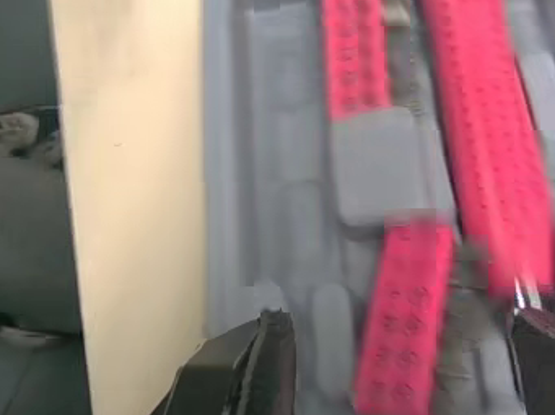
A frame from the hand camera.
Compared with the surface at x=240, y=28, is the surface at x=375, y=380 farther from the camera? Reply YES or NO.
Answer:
NO.
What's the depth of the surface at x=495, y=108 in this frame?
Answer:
155 mm.
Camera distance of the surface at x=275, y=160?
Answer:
175 mm.
